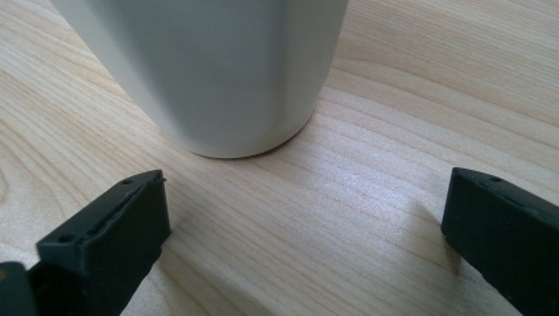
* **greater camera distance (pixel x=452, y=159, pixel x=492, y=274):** Pixel x=452, y=159
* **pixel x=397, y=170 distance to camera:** 4 inches
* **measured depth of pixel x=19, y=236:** 4 inches
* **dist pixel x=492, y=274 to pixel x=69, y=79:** 7 inches
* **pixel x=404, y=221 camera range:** 4 inches
